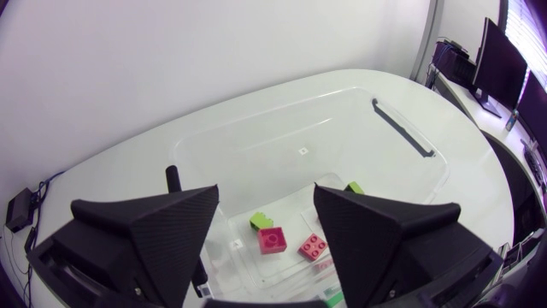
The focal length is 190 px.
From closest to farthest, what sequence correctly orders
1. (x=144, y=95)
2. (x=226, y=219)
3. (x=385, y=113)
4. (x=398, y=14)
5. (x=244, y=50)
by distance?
(x=385, y=113), (x=226, y=219), (x=144, y=95), (x=244, y=50), (x=398, y=14)

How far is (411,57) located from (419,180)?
4.356 feet

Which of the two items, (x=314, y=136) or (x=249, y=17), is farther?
(x=249, y=17)

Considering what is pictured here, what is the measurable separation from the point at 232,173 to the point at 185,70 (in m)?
0.335

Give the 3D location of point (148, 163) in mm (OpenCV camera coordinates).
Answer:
(-270, 56, 387)

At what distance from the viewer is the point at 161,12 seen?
1.029 ft

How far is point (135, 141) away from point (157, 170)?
0.478 ft

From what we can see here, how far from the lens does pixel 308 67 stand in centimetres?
64.1

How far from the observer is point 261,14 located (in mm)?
437

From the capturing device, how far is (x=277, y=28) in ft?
1.597

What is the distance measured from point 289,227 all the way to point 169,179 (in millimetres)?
217

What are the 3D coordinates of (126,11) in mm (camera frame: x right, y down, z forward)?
(-296, -273, 265)

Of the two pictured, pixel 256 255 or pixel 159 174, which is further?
pixel 159 174

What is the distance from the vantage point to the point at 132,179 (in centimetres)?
35.5

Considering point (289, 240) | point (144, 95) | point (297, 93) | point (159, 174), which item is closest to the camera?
point (289, 240)

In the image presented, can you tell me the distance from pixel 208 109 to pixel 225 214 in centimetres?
32.1

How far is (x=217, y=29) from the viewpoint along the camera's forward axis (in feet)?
1.348

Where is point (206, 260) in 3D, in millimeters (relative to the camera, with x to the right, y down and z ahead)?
(-41, 84, 111)

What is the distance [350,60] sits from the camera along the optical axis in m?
0.724

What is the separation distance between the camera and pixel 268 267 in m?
0.246

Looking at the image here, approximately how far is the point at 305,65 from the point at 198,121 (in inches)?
15.80

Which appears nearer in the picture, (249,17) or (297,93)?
(249,17)

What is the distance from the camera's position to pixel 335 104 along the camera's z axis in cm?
25.5
